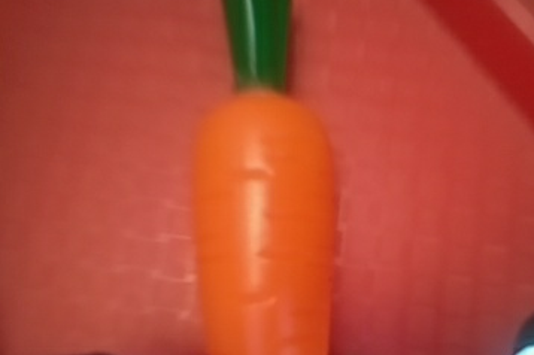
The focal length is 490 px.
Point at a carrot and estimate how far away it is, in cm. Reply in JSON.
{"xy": [264, 294], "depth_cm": 9.9}
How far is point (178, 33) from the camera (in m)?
0.130
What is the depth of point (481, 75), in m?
0.130
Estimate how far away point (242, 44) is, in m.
0.117
